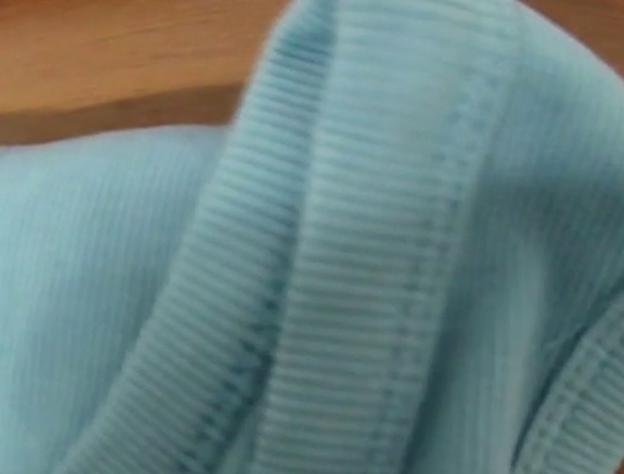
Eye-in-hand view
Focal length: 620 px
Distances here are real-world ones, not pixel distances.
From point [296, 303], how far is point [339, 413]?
0.014 meters
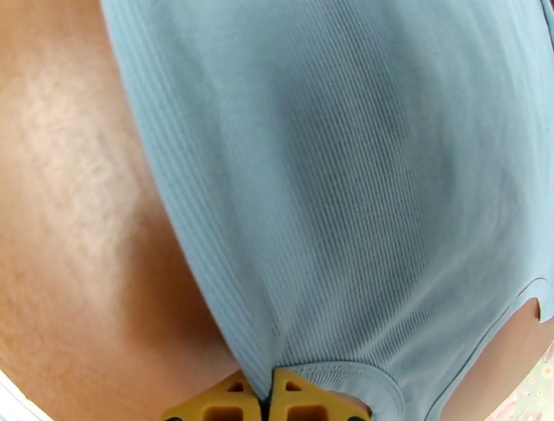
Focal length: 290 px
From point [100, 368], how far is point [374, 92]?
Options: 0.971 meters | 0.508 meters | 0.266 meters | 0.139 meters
0.139 meters
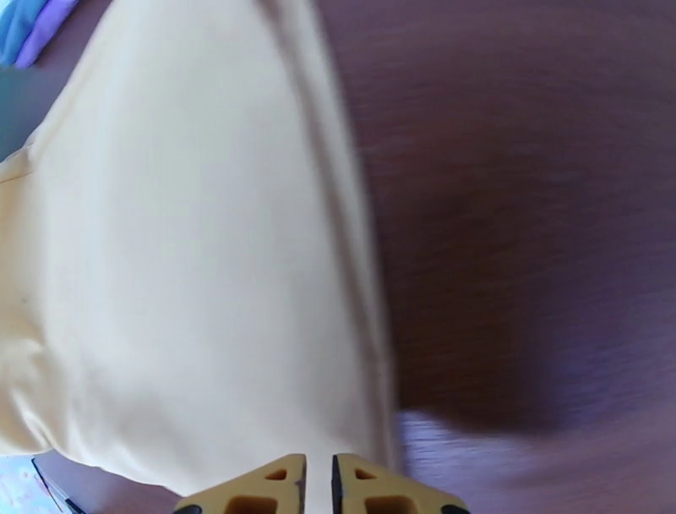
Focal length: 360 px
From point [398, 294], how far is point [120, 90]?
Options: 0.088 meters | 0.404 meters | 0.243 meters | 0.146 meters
0.146 meters
